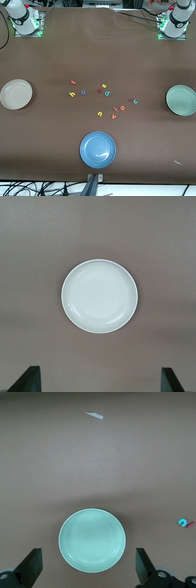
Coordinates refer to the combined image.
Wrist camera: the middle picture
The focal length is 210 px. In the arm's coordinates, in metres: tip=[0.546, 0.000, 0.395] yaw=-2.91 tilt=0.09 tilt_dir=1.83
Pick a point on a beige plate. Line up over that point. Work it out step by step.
Beige plate: pixel (100, 295)
Spot straight below the gripper: (110, 290)
Error right in the image ~ -0.027 m
Error up in the image ~ -0.016 m
Image right, in the arm's axes = (cos(yaw), sin(yaw)) = (cos(-2.91), sin(-2.91)) = (-0.973, -0.230)
Image up, in the arm's axes = (-sin(yaw), cos(yaw)) = (0.230, -0.973)
Move = error right * image right + error up * image up = -0.027 * (-0.973, -0.230) + (-0.016) * (0.230, -0.973) = (0.023, 0.022) m
New position = tip + move = (0.546, 0.000) + (0.023, 0.022) = (0.569, 0.022) m
Length of the move = sqrt(0.023**2 + 0.022**2) = 0.032 m
Lined up before the move (within 0.02 m)? 0.032 >= 0.02, so no
